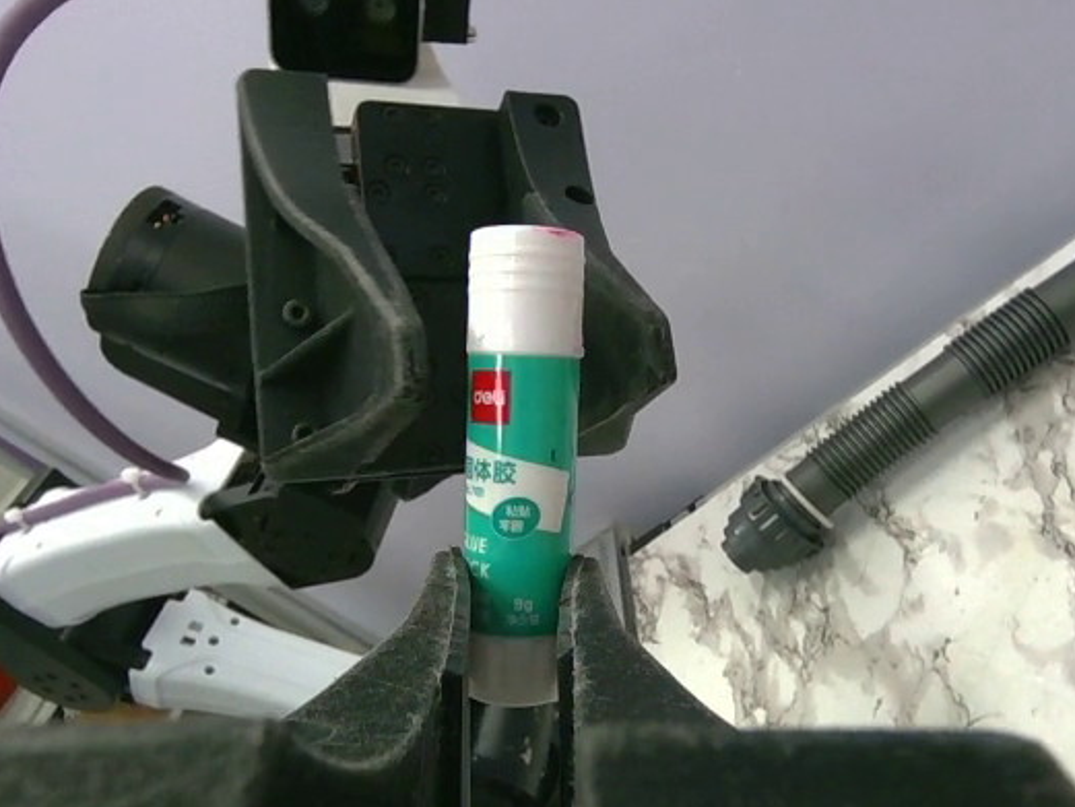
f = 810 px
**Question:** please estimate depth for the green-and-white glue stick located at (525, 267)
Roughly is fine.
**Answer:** 13 cm

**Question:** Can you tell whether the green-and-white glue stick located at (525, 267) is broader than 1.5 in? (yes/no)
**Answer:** no

